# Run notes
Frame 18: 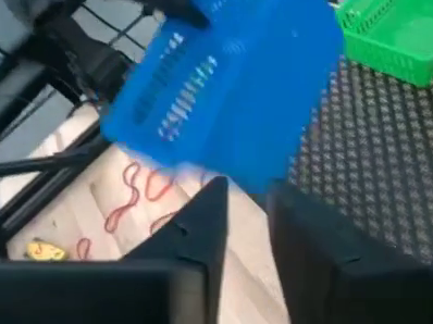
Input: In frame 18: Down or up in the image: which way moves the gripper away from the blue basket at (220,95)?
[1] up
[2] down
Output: 2
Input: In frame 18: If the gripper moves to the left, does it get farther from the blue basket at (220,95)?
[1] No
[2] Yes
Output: 1
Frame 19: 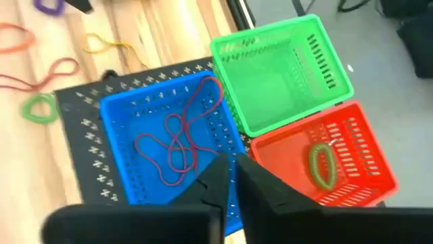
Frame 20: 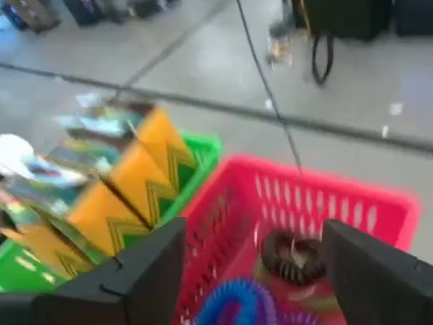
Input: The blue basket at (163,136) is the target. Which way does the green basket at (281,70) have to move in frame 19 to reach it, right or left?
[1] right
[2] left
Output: 2
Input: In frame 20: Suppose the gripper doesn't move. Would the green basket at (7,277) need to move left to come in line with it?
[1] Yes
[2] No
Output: 2
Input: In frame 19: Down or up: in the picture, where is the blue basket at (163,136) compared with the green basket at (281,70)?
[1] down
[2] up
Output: 1
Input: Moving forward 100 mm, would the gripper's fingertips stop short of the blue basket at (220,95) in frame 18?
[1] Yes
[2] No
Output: 2
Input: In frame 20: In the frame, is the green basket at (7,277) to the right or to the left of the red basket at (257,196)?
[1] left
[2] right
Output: 1
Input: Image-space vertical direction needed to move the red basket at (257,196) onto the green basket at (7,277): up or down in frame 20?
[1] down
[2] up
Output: 1
